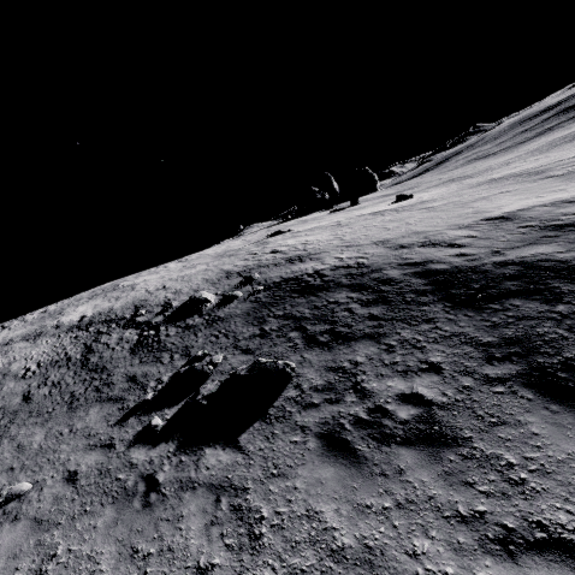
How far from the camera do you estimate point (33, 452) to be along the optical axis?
10337 millimetres

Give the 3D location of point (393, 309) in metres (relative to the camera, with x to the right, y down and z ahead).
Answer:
(3.28, 0.70, 12.25)

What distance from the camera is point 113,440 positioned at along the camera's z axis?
9986 millimetres

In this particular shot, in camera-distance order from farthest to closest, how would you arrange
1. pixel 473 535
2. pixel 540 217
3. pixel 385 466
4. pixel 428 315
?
1. pixel 540 217
2. pixel 428 315
3. pixel 385 466
4. pixel 473 535

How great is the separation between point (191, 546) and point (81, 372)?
10.3 m

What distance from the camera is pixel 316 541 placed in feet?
19.7

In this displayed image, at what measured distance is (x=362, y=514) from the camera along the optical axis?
20.4 ft

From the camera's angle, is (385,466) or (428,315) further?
(428,315)

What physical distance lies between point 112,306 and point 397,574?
2192 centimetres

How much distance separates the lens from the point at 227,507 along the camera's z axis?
712 cm

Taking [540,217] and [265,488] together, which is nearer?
[265,488]

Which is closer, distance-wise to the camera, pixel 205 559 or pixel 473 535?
pixel 473 535

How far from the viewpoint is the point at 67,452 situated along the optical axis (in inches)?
392

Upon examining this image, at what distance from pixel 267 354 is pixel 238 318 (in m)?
3.67

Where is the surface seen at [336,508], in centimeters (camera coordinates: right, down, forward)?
(79, 366, 646)

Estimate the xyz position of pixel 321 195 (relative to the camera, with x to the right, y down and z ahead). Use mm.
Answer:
(3824, -10545, 44501)

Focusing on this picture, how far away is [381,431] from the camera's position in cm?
770

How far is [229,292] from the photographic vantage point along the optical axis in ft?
59.4

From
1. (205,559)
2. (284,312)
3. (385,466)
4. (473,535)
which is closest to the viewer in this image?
(473,535)

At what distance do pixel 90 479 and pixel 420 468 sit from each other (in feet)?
24.1

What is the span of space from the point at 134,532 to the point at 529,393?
7.86 m

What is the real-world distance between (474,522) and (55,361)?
16.6m

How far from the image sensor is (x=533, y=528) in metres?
5.30
